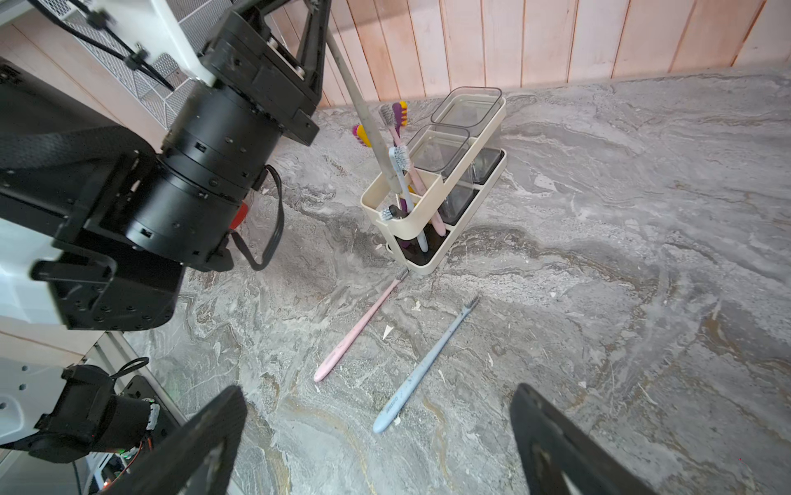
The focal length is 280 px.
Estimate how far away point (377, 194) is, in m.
0.363
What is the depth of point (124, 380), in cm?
50.1
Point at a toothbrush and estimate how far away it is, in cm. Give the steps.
Position in the image: (408, 387)
Edge pixels: (374, 432), (478, 296)
Size in pixels = sqrt((478 - 374)**2 + (432 - 296)**2) = 171 px
Actual size ~ 18.6 cm
Depth = focal length * actual size / size in pixels = 280 * 18.6 / 171 = 30.5 cm
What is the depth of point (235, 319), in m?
0.487
